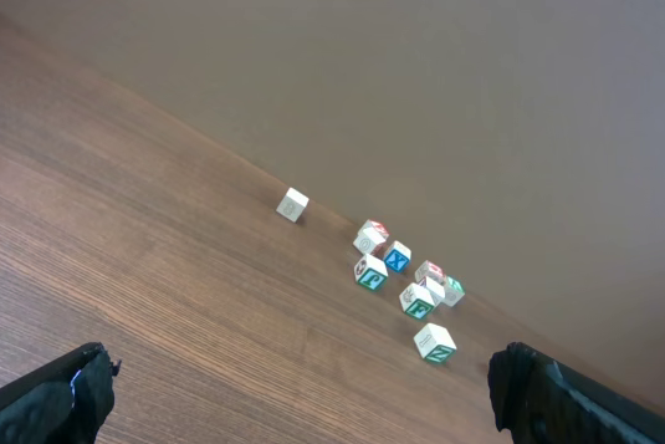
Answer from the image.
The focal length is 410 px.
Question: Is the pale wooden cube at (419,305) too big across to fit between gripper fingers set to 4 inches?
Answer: no

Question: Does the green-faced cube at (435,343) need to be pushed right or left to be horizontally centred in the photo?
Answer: left

